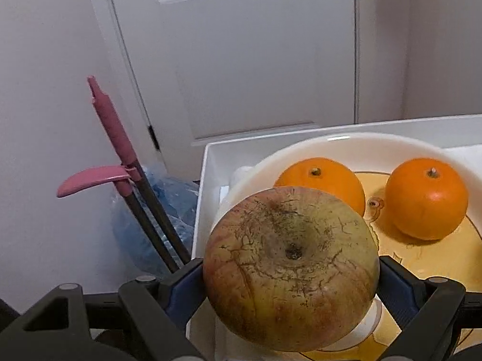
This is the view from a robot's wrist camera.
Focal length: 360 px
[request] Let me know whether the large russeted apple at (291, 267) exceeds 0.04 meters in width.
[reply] Yes.
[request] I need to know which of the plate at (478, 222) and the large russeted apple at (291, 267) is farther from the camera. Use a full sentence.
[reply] Of the plate at (478, 222) and the large russeted apple at (291, 267), the camera is farther from the plate.
